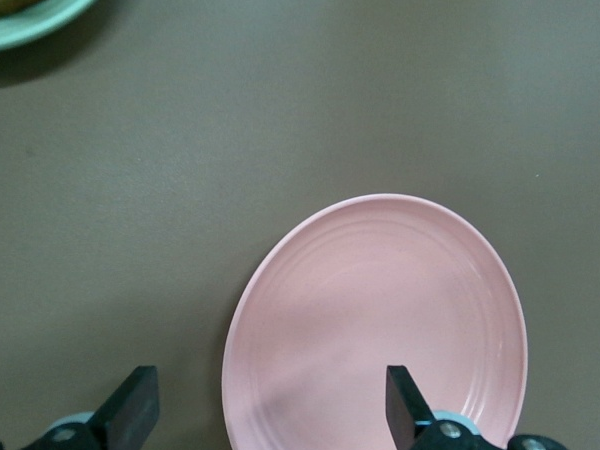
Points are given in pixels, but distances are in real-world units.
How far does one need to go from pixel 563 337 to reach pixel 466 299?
10.3 cm

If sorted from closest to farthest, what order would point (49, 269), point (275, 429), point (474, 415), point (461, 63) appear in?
1. point (49, 269)
2. point (275, 429)
3. point (474, 415)
4. point (461, 63)

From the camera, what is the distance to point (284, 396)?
0.736 ft

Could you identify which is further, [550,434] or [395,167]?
[550,434]

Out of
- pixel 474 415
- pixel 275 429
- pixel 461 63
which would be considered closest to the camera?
pixel 275 429

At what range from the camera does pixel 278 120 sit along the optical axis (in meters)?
0.237

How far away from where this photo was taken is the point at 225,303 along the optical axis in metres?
0.220

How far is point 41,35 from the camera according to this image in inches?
7.21

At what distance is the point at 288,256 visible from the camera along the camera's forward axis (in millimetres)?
220

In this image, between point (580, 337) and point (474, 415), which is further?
point (580, 337)

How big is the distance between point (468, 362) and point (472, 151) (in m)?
0.149

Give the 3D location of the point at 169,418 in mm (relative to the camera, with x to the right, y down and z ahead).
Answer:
(-70, 104, 206)

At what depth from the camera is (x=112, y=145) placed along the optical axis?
0.677 feet

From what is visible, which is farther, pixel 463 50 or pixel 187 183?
pixel 463 50

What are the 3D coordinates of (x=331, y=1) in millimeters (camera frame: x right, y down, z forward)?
(21, -147, 255)

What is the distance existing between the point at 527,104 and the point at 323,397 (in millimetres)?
267

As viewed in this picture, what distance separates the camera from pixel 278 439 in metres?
0.219

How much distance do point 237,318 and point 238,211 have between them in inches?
2.49

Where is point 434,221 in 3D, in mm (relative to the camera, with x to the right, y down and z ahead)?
(85, -2, 246)

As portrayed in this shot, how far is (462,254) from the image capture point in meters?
0.256

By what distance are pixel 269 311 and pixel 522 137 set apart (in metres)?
0.236

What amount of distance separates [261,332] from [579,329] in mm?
258

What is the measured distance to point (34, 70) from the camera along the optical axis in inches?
7.73
